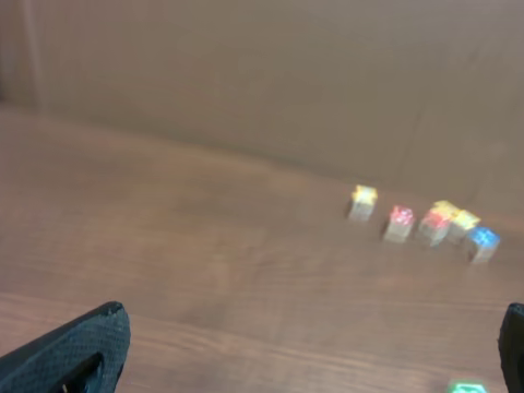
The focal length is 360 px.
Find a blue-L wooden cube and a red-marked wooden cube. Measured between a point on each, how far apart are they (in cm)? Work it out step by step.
Blue-L wooden cube: pixel (484, 239), depth ~ 47.5 cm
Red-marked wooden cube: pixel (401, 219), depth ~ 47.9 cm
Gap in the image plane ~ 11.4 cm
Depth gap = 47.9 - 47.5 = 0.4 cm
Distance = sqrt(gap in the image plane**2 + depth gap**2) = sqrt(11.4**2 + 0.4**2) = 11.4 cm
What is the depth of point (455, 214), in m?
0.513
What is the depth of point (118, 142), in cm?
56.1
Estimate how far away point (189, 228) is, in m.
0.407
